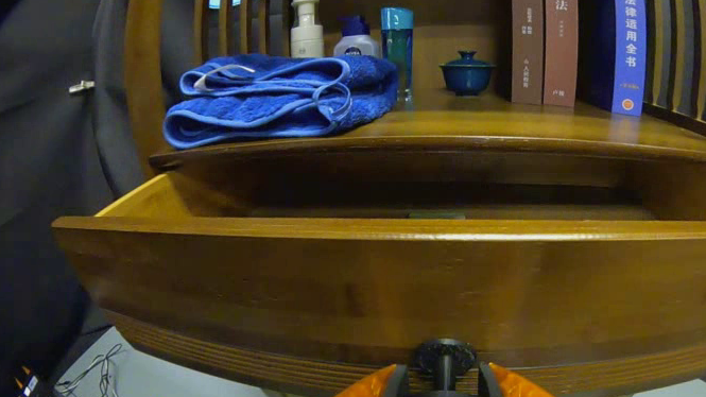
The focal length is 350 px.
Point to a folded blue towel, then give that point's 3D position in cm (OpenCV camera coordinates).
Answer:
[278,99], at (-5.7, -8.2, 24.0)

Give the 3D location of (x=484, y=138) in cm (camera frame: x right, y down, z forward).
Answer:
(7.9, -4.4, 20.0)

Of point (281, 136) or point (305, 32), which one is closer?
point (281, 136)

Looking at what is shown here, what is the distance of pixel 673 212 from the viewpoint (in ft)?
0.732

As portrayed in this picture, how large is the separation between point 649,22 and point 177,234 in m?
0.528

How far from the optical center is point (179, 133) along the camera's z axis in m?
0.271

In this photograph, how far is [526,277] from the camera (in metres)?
0.108

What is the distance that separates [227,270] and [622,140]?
0.251 meters

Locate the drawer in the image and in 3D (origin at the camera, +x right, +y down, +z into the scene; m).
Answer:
(449, 279), at (0.034, 0.033, 0.117)

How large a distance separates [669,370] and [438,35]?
0.546 m

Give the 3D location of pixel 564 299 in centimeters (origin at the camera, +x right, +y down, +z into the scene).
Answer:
(7.8, 4.4, 10.8)

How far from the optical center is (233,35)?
37.6 cm

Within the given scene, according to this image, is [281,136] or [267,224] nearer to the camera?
[267,224]

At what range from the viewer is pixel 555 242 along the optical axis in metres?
0.101

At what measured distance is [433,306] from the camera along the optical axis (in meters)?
0.123

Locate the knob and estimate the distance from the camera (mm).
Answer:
(444, 359), 121 mm

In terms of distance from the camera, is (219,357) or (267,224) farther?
(219,357)

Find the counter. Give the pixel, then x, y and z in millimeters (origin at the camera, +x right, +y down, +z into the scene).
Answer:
(502, 132), at (96, -52, 211)

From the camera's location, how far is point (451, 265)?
0.115m

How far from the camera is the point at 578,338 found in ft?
0.367

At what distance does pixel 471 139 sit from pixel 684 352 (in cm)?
19.1

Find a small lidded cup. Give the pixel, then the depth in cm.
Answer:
[467, 73], 38.5 cm
